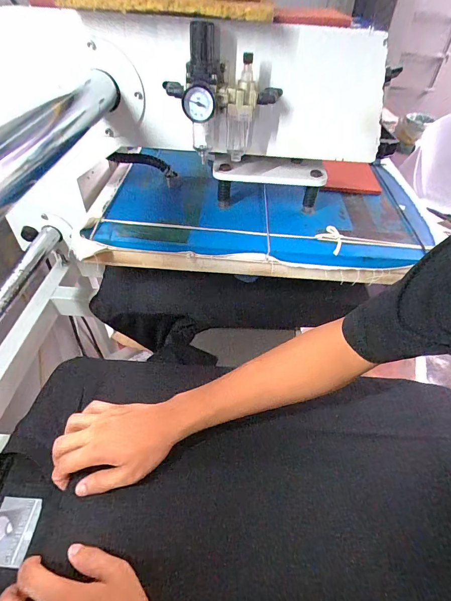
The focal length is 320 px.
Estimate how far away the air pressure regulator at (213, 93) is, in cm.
42.5
